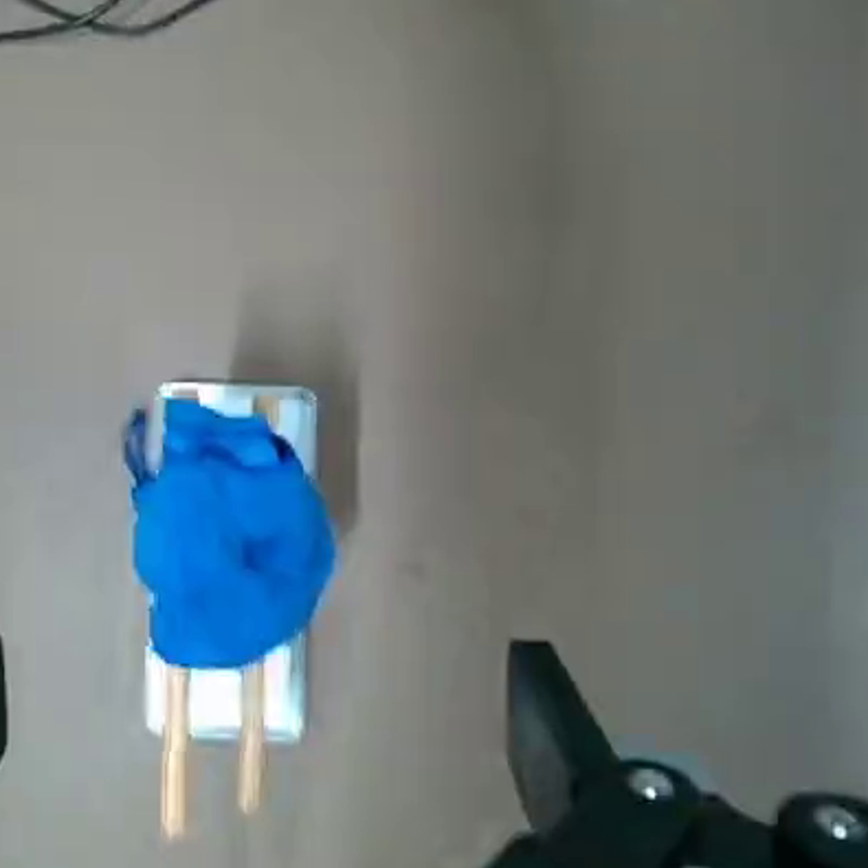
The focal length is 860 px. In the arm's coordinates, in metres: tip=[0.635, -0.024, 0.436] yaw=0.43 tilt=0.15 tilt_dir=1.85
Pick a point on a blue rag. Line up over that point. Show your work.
Blue rag: at (231, 541)
Going straight down, the gripper lands at: (293, 459)
Error right in the picture: about -0.029 m
Error up in the picture: about -0.026 m
Picture right, in the arm's axes = (cos(yaw), sin(yaw)) = (cos(0.43), sin(0.43)) = (0.909, 0.417)
Picture up, in the arm's axes = (-sin(yaw), cos(yaw)) = (-0.417, 0.909)
Move = error right * picture right + error up * picture up = -0.029 * (0.909, 0.417) + (-0.026) * (-0.417, 0.909) = (-0.016, -0.036) m
Goal = tip + move = (0.635, -0.024) + (-0.016, -0.036) = (0.619, -0.060) m
Distance to move = sqrt((-0.016)^2 + (-0.036)^2) = 0.039 m
Lined up before moving (within 0.02 m)? 0.039 >= 0.02, so no
